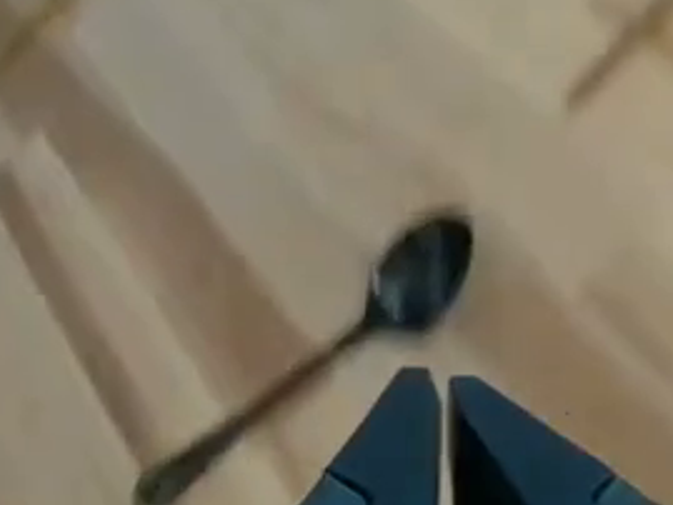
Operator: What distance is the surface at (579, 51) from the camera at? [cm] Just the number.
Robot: 32.7
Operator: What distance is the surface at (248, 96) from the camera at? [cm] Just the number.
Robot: 39.2
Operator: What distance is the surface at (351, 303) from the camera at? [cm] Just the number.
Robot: 32.6
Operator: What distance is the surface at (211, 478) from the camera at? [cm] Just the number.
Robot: 32.1
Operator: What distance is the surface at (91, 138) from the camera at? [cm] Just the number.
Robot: 42.6
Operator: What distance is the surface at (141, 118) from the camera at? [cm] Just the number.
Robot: 41.7
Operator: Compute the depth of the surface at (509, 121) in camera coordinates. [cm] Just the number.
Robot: 32.9
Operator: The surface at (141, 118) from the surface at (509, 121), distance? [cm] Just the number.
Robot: 19.0
